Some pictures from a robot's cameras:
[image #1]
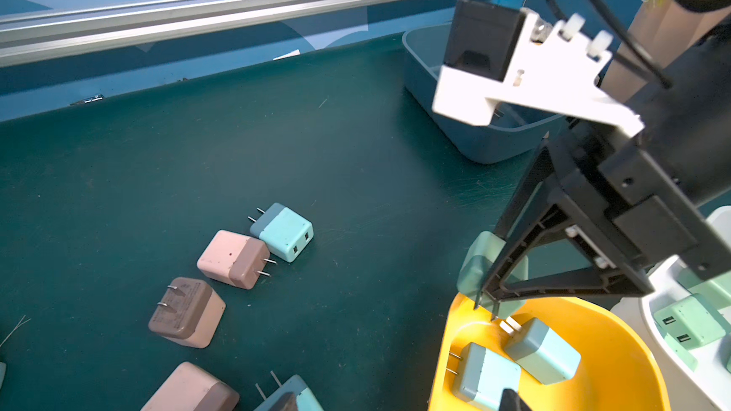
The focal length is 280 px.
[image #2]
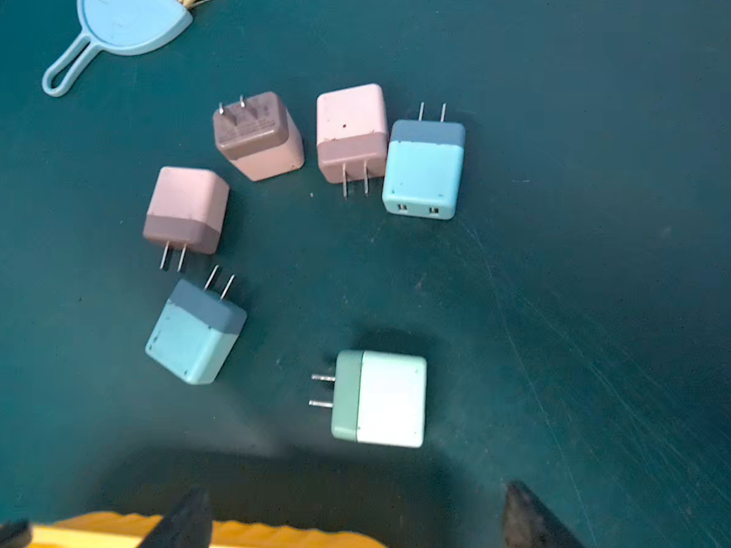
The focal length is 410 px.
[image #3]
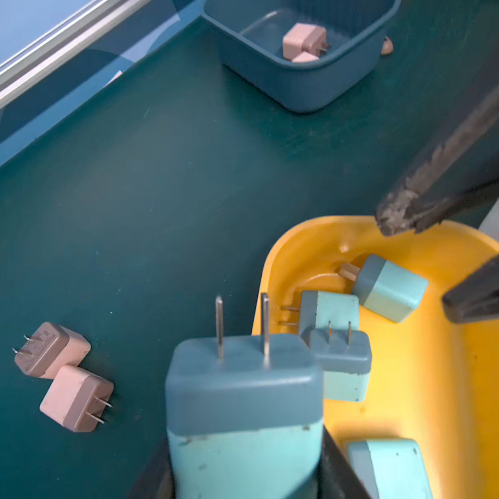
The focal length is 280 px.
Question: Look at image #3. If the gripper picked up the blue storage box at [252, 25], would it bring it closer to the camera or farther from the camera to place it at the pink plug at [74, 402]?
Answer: closer

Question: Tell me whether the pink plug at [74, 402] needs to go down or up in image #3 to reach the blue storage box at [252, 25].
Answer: up

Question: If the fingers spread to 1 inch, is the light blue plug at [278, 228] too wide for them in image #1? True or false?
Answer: True.

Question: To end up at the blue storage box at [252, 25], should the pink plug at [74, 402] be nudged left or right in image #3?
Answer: right

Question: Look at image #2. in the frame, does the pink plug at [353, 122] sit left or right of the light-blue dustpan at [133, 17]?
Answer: right

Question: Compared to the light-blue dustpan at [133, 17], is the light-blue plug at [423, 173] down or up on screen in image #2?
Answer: down

